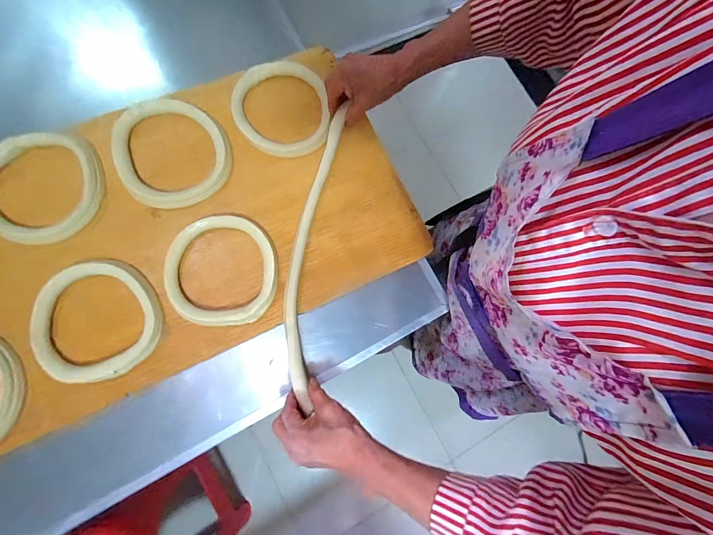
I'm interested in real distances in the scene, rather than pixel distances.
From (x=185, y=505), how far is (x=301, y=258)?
49.73 inches

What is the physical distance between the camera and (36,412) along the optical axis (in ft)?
1.380

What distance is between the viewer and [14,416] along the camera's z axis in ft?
1.369

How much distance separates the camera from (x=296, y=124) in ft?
1.716

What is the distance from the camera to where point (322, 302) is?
478 millimetres

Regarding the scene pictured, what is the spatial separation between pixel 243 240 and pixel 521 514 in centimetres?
45.9

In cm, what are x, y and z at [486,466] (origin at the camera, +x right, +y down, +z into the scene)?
(50.3, 77.0, 121.9)

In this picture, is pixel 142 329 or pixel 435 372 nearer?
pixel 142 329

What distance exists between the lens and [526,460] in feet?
3.962

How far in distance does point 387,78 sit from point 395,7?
4.515 ft

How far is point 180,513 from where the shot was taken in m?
1.153

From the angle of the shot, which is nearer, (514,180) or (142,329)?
(514,180)

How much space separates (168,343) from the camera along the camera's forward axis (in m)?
0.450

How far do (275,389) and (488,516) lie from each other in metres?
0.295

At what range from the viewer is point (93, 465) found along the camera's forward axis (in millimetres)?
410

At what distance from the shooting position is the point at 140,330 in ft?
1.477

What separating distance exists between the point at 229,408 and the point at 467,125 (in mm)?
1442

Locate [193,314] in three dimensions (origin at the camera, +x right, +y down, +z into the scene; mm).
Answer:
(-230, 67, 443)

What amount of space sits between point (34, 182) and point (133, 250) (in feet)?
0.612

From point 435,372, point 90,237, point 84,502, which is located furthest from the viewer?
point 435,372

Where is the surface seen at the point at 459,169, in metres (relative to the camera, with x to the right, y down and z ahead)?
(0.501, -0.480, 1.535)

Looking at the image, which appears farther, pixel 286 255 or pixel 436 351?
pixel 436 351

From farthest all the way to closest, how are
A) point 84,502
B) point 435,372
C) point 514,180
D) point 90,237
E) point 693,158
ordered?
point 435,372
point 90,237
point 84,502
point 514,180
point 693,158
